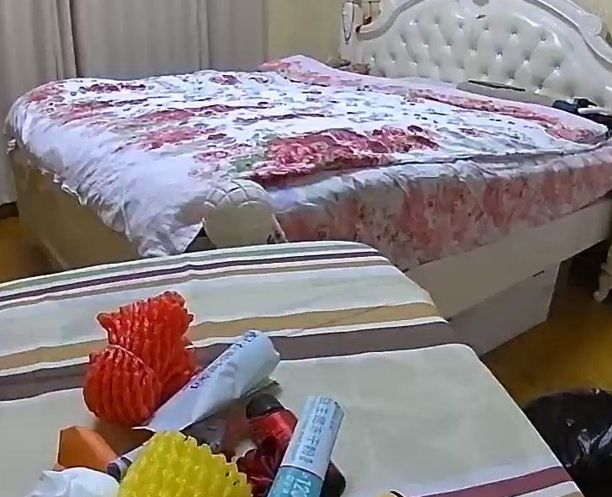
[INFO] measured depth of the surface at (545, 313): 161 centimeters
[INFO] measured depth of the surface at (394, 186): 87 centimeters
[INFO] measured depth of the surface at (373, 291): 42 centimeters
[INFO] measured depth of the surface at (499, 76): 227 centimeters
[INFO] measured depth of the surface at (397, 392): 30 centimeters
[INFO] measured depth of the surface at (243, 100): 153 centimeters
